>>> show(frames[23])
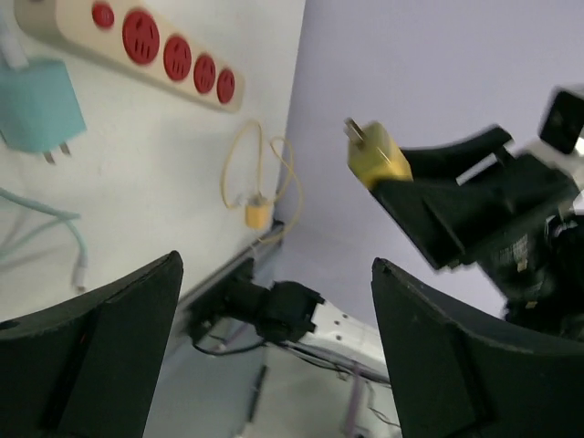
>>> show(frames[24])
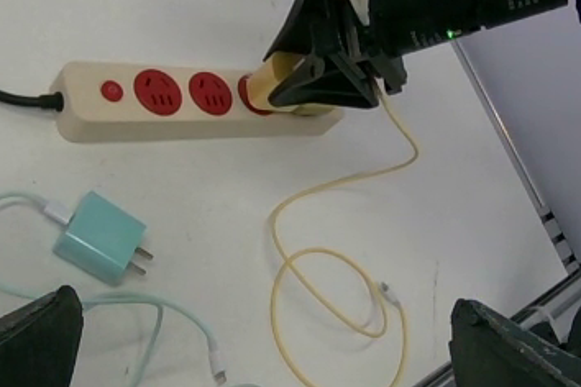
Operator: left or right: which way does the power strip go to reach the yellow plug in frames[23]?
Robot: Right
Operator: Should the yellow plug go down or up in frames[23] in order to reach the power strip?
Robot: Up
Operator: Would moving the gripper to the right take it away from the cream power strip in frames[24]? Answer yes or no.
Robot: Yes
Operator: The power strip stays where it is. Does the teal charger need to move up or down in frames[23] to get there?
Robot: Up
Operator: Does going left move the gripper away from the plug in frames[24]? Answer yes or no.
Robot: No
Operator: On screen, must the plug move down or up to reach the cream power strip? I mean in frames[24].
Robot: Up
